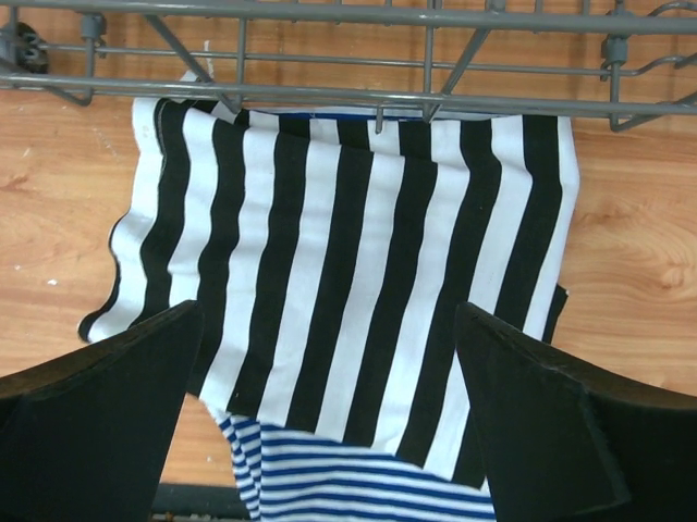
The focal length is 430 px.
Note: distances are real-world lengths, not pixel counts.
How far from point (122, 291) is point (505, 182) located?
257 mm

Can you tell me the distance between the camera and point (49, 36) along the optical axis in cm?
28.3

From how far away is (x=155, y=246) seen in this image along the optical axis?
0.268 metres

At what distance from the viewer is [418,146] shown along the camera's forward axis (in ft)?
0.858

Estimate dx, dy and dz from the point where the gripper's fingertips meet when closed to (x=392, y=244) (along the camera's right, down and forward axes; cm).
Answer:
(3.6, -2.8, 11.7)

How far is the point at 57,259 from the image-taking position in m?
0.290

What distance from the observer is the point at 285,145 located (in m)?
0.251

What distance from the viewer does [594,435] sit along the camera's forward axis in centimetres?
6.7

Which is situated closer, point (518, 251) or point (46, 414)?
point (46, 414)

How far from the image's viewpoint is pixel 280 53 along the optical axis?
0.281 m

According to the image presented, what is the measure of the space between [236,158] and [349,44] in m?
0.109

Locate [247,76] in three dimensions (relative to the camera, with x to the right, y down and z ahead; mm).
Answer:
(-65, -121, 282)

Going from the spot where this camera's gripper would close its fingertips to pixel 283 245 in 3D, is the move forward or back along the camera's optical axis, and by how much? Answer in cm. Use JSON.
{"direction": "forward", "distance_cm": 11.7}

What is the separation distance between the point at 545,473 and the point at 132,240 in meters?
0.256

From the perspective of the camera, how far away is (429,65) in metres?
0.243

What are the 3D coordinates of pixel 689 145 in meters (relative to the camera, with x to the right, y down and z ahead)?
(0.233, -0.076, 0.283)

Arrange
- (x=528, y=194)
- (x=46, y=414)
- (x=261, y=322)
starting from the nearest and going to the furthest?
(x=46, y=414) → (x=528, y=194) → (x=261, y=322)

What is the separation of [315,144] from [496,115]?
112 mm

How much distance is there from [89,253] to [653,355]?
15.58 inches

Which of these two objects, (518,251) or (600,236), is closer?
(518,251)

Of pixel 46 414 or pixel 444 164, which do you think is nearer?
pixel 46 414

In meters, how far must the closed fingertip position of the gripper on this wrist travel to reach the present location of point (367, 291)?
0.121

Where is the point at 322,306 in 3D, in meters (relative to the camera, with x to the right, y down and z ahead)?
(-0.014, 0.031, 0.271)

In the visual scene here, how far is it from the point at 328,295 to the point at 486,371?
0.160m

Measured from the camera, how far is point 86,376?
0.084 meters

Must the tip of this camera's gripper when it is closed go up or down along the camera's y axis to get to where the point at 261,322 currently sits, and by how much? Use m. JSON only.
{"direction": "down", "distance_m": 0.022}

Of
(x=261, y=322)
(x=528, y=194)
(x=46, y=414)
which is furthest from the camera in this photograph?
(x=261, y=322)
